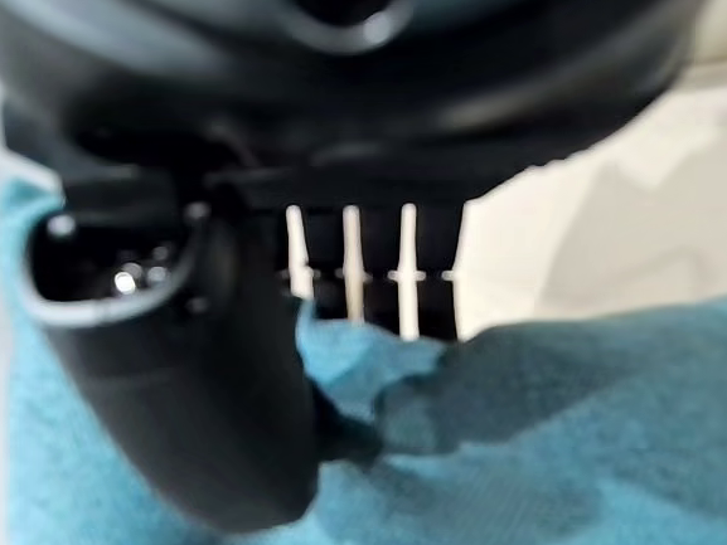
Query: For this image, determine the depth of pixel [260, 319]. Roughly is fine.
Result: 8 cm
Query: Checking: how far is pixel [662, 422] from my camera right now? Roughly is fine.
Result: 12 cm
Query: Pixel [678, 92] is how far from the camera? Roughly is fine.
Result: 27 cm
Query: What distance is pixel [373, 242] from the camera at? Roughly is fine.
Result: 14 cm
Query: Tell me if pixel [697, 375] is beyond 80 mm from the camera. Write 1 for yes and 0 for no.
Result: 1
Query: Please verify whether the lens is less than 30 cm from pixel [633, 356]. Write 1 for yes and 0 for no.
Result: 1
